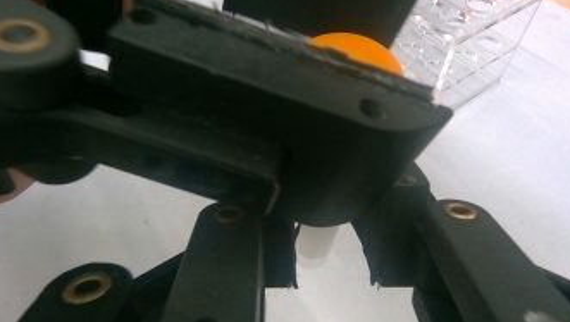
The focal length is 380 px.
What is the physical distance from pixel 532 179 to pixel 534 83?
0.301 ft

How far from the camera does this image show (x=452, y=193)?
8.82 inches

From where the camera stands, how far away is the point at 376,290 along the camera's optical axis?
0.193m

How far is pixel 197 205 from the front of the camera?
229mm

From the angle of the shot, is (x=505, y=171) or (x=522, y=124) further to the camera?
(x=522, y=124)

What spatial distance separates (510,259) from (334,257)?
0.142 meters

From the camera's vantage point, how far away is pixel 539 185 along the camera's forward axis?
0.733 ft

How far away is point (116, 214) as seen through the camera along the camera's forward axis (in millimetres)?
227

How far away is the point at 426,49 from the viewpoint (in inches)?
8.86

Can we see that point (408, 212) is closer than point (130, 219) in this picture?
Yes

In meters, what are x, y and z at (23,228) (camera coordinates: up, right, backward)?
(-0.040, -0.154, -0.224)

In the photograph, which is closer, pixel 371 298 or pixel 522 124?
pixel 371 298

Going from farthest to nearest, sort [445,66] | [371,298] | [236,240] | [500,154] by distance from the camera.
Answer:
[500,154], [445,66], [371,298], [236,240]

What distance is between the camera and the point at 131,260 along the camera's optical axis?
0.685 feet

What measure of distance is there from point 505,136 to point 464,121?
0.028 meters

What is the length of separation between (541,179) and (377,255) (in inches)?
7.49

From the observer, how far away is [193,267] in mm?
70

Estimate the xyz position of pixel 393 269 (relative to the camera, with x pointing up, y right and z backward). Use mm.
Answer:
(-27, 27, -93)

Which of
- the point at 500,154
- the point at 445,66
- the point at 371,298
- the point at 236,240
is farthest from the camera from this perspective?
the point at 500,154

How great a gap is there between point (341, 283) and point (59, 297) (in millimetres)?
152

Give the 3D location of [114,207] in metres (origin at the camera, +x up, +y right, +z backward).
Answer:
(-0.028, -0.103, -0.230)

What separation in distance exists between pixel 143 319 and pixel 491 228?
7.4cm

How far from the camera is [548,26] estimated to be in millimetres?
313
